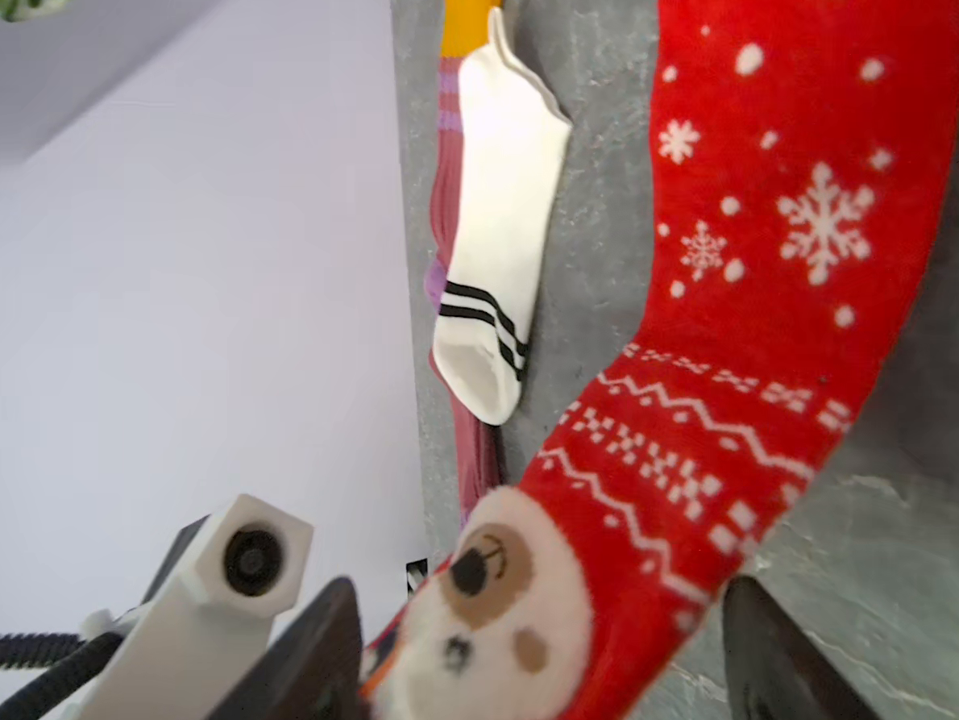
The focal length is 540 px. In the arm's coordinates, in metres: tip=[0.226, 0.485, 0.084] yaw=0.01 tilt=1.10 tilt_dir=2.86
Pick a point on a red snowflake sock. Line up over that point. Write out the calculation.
Red snowflake sock: pixel (813, 38)
Where the gripper would land: (820, 498)
Gap right in the picture ≈ -0.009 m
Gap up in the picture ≈ 0.096 m
Picture right, in the arm's axes = (cos(yaw), sin(yaw)) = (cos(0.01), sin(0.01)) = (1.000, 0.010)
Picture up, in the arm's axes = (-sin(yaw), cos(yaw)) = (-0.010, 1.000)
Move = gap right × picture right + gap up × picture up = -0.009 × (1.000, 0.010) + 0.096 × (-0.010, 1.000) = (-0.010, 0.096) m
New position = tip + move = (0.226, 0.485) + (-0.010, 0.096) = (0.216, 0.581) m
Distance to move = √((-0.010)² + 0.096²) = 0.097 m
Lined up to begin with (within 0.02 m)? 0.097 ≥ 0.02, so no
